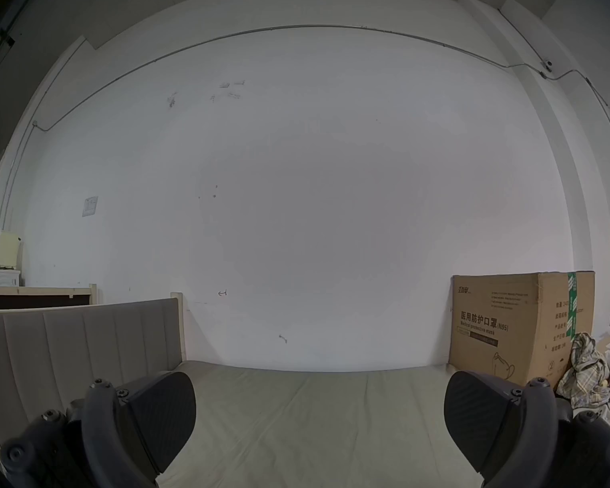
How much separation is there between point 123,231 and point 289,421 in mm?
1602

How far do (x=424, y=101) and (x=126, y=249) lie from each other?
2292mm

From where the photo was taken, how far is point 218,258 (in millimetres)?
1199

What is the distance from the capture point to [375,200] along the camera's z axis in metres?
1.157

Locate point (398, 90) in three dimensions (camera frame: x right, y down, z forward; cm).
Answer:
(62.3, -108.4, 126.4)

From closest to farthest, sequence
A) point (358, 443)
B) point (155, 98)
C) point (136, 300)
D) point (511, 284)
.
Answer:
point (358, 443), point (511, 284), point (136, 300), point (155, 98)

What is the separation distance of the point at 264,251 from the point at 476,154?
147.2 centimetres

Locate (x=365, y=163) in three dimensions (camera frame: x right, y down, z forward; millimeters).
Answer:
(330, -452, 1196)

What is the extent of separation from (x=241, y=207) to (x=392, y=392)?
118.4 centimetres

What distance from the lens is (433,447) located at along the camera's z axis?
1.241 ft

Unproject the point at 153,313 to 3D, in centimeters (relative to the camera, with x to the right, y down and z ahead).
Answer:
(-72.9, 31.2, 89.7)

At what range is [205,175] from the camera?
1.293 meters

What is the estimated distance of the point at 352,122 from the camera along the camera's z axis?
4.103ft

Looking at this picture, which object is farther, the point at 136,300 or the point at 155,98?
the point at 155,98

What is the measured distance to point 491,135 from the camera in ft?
3.751

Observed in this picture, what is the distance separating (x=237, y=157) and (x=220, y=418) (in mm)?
1313

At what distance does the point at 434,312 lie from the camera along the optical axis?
1.035m

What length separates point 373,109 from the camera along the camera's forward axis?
125.3 cm

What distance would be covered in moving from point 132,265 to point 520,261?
254.9 cm

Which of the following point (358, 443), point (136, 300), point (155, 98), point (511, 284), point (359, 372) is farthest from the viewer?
point (155, 98)

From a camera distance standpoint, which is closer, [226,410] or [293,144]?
[226,410]

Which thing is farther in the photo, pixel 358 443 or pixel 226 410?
pixel 226 410

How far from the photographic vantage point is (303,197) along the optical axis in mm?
1200
